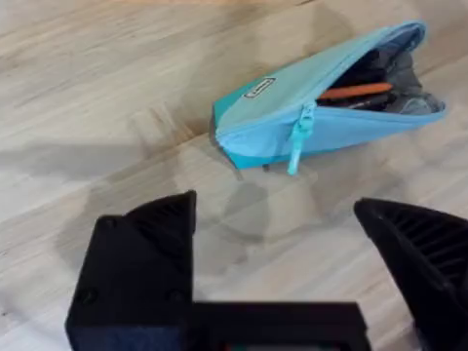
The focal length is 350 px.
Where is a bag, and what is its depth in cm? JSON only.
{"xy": [276, 127], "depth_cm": 31.7}
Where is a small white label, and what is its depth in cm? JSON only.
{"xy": [268, 81], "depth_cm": 35.4}
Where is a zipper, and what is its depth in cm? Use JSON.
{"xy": [302, 127], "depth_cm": 30.8}
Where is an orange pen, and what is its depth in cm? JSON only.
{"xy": [341, 93], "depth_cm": 37.9}
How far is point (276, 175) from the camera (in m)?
0.40
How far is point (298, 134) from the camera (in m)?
0.32
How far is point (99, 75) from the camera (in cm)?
34.8
